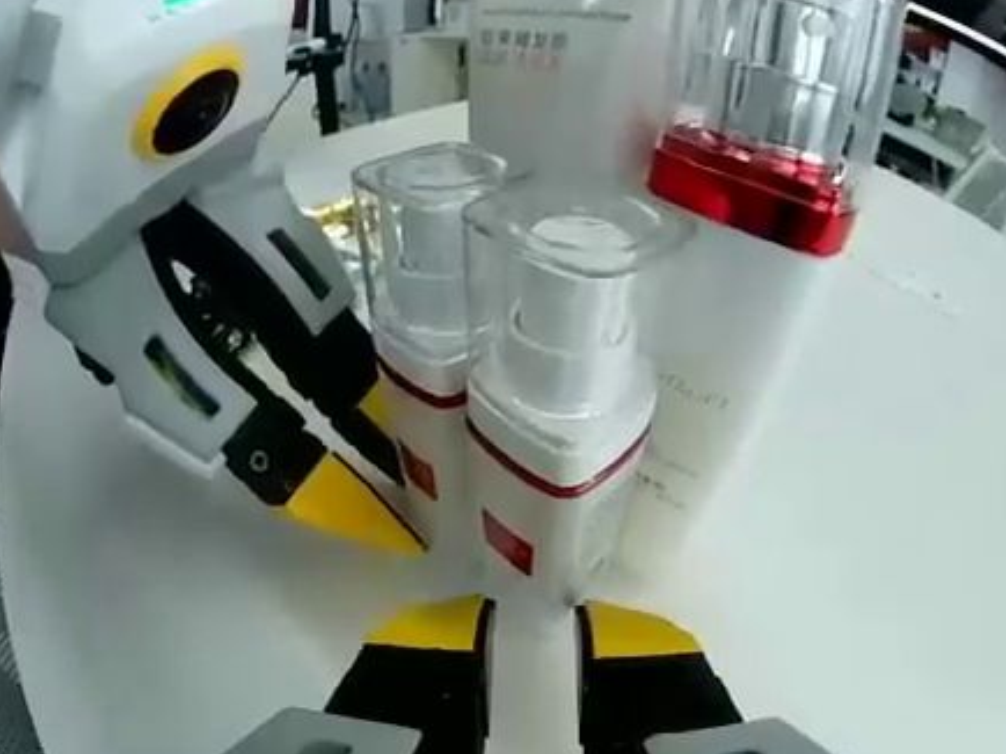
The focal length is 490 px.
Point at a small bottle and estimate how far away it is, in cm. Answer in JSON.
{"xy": [562, 386], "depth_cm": 7.7}
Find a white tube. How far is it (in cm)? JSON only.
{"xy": [557, 98], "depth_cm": 9.0}
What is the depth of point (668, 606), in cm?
14.3
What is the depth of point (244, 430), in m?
0.11
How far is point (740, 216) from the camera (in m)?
0.07
